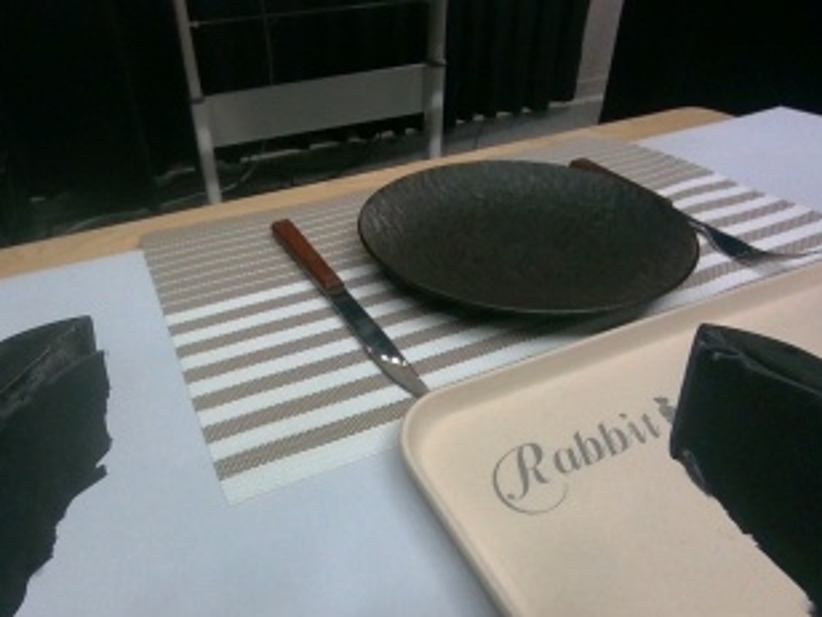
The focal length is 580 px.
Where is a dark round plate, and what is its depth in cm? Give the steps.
Pixel: (511, 236)
Endpoints: (361, 236), (695, 236)
Size in the image = 695 − 361 = 334 px
Actual size ≈ 20.3 cm
Depth = focal length × actual size ÷ size in the image = 580 × 20.3 ÷ 334 = 35.3 cm
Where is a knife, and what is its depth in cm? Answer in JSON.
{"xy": [377, 345], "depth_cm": 31.2}
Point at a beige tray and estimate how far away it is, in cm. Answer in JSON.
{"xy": [609, 554], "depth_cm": 20.8}
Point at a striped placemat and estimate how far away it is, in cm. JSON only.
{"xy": [300, 407], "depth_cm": 28.0}
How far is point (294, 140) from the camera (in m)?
2.302
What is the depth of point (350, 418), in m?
0.272
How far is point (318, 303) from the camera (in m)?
0.350
